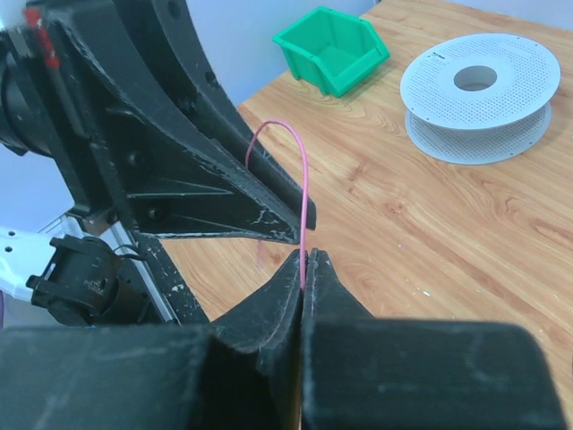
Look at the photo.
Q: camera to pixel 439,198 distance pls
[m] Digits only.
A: 0.479
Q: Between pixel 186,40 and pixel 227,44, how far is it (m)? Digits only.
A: 0.598
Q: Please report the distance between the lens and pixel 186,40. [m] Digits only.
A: 0.171
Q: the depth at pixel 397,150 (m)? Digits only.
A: 0.550
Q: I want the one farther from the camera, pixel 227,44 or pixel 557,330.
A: pixel 227,44
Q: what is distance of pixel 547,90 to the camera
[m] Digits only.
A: 0.434
